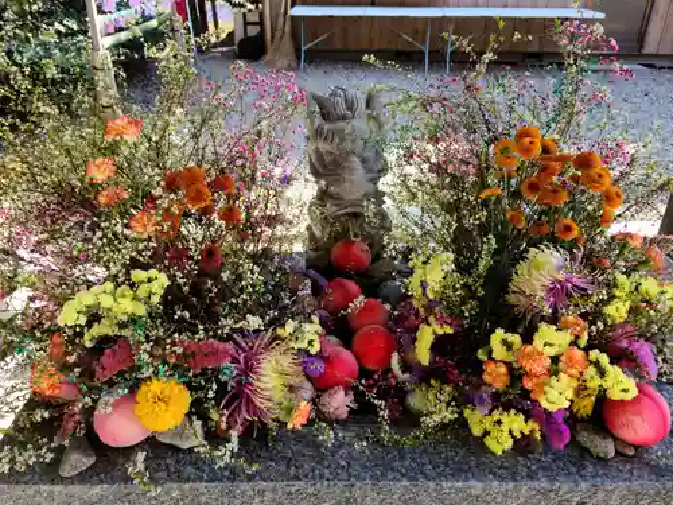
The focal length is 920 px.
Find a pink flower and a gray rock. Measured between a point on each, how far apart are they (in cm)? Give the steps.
Pink flower: pixel (206, 353), depth ≈ 111.9 cm
Gray rock: pixel (183, 435), depth ≈ 112.5 cm
Offset in the image plane ≈ 10.6 cm
Depth offset = 112.5 − 111.9 = 0.6 cm
Distance = √(offset in the image plane² + depth offset²) = √(10.6² + 0.6²) = 10.6 cm
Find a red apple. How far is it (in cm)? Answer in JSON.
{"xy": [638, 418], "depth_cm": 111.9}
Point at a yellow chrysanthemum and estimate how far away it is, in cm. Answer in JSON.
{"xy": [162, 404], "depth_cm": 108.8}
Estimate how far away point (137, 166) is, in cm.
117.0
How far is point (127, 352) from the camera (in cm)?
111.2
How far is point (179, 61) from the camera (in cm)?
121.6
